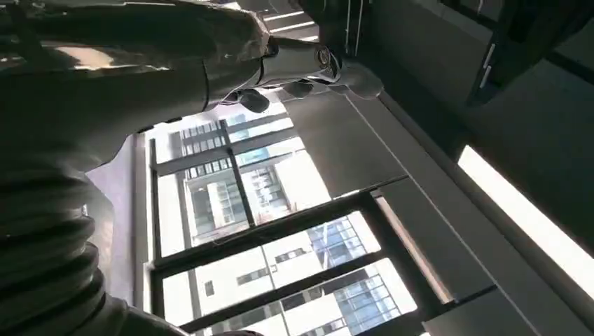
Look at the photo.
Input: What's the distance from my viewpoint to pixel <303, 32>, in metres? Digits only.
Output: 3.57
